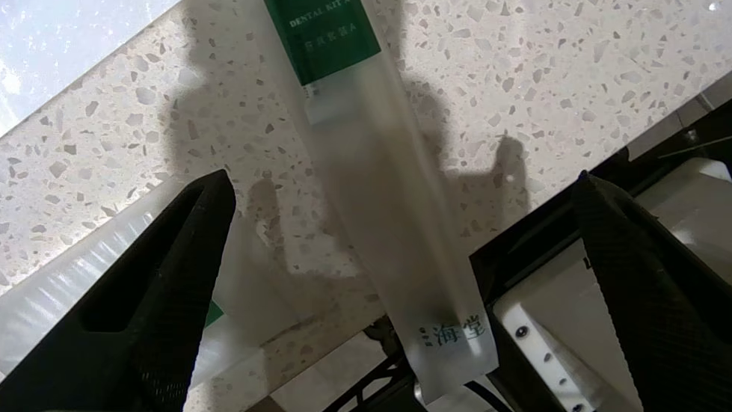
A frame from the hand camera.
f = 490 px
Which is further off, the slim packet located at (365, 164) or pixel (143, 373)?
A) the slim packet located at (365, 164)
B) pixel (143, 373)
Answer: A)
